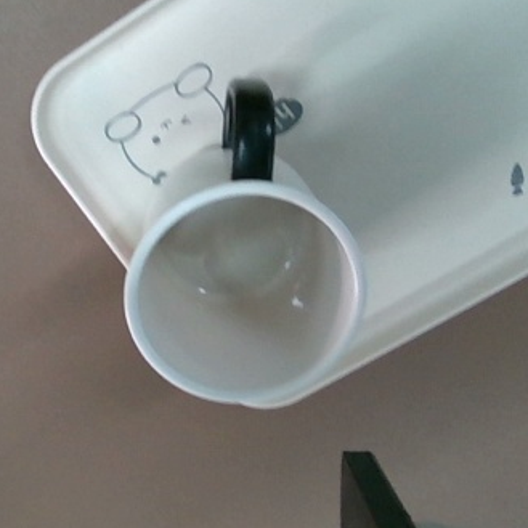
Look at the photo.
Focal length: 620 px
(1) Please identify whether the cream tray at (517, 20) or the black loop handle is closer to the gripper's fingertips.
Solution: The black loop handle.
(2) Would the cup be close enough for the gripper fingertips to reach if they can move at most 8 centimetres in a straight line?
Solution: No.
